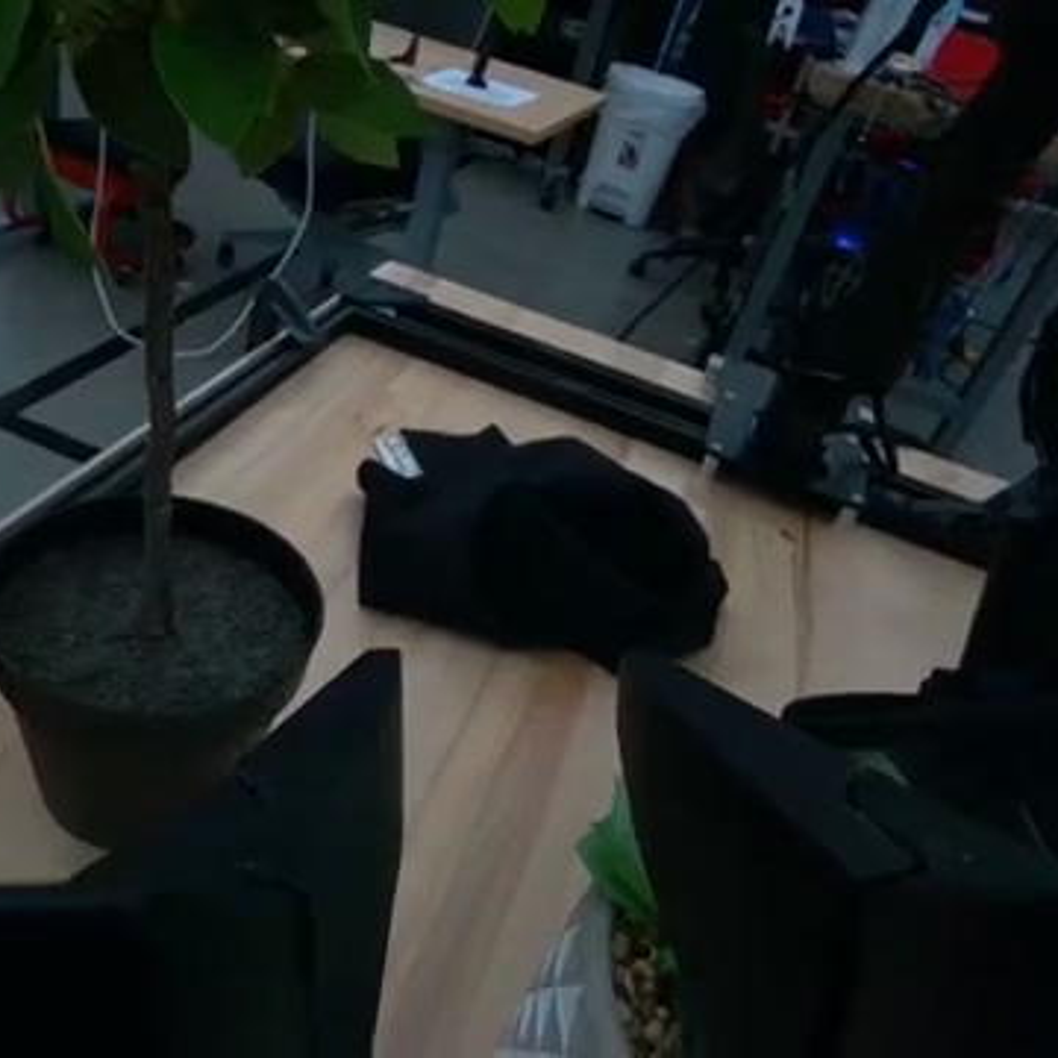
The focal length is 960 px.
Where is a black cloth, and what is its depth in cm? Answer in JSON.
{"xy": [530, 548], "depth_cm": 50.4}
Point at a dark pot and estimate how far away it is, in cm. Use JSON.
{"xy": [124, 765], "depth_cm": 31.5}
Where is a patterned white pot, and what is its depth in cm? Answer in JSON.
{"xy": [571, 974], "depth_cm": 23.7}
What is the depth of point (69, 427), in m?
2.204
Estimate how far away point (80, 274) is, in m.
2.872
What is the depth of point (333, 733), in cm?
8.3
